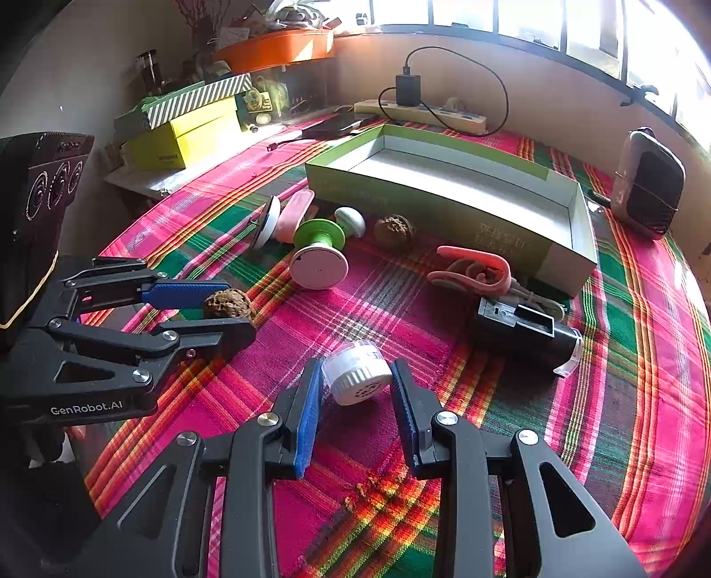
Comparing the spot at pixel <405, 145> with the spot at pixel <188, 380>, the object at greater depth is the spot at pixel <405, 145>.
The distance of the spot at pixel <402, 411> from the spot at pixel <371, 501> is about 4.8 cm.
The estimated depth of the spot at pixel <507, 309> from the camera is 12.8 cm.
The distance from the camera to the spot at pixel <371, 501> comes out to 9.3 cm.
